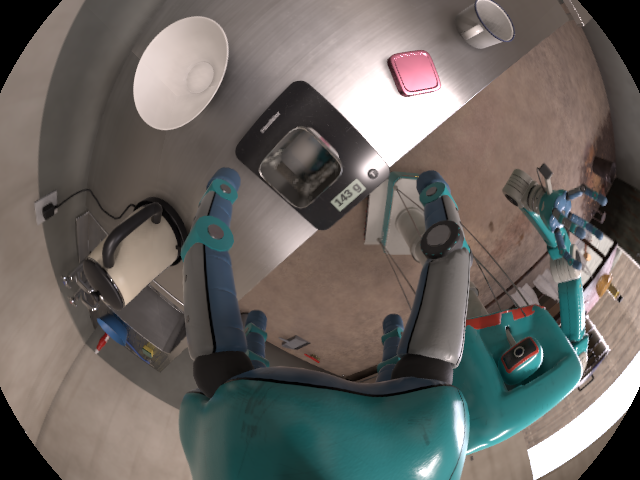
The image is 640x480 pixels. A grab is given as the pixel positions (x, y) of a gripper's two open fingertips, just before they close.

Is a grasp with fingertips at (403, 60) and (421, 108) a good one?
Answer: No

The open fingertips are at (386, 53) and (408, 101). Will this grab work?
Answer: Yes

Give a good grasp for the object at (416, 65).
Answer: [[399, 51], [425, 97]]

